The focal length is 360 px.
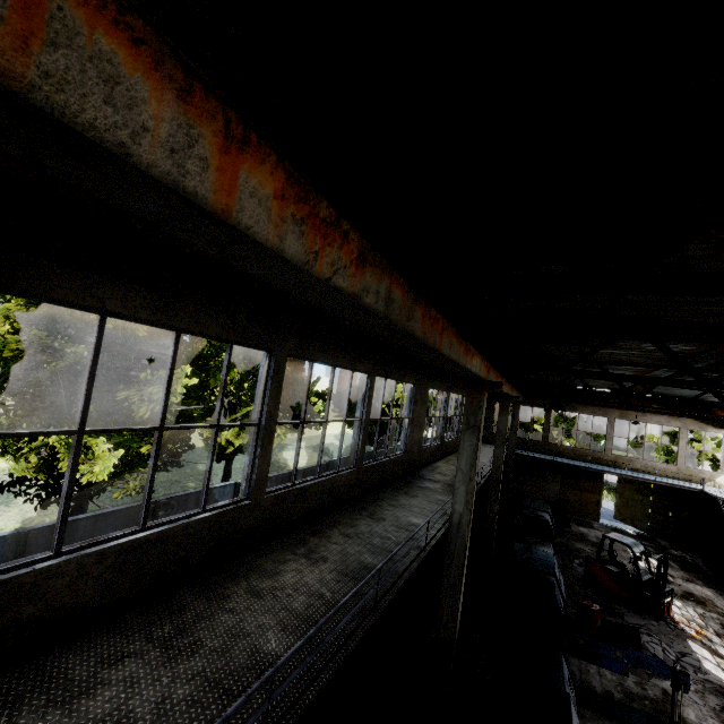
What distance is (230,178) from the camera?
1.50 metres

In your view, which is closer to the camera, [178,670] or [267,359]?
[178,670]

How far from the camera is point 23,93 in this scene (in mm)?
911

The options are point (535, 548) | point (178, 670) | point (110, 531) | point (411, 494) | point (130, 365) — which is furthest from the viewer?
point (535, 548)

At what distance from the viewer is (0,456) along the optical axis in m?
9.69

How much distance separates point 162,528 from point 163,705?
6.28 ft

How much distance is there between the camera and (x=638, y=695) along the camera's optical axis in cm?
986

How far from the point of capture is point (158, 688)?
348cm

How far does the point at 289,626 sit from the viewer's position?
4.61 meters

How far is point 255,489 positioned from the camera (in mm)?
6281

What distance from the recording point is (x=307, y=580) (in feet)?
18.7

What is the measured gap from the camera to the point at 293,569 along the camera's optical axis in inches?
235

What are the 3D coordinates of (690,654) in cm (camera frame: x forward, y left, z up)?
(1202, -1092, -971)

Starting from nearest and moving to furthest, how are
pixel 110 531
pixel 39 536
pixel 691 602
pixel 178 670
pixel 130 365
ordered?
1. pixel 178 670
2. pixel 39 536
3. pixel 110 531
4. pixel 130 365
5. pixel 691 602

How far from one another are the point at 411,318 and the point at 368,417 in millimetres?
6841

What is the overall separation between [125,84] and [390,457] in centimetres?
1198

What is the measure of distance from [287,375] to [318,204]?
2038cm

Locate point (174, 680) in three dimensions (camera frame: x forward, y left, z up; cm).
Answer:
(359, 186, -316)

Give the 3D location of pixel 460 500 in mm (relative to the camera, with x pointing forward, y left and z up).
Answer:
(8984, -2457, -3439)

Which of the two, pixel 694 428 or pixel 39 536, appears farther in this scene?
pixel 694 428

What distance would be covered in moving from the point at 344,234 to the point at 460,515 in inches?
332

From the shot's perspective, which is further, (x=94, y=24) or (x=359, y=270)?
(x=359, y=270)

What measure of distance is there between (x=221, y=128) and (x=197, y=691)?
4723 millimetres
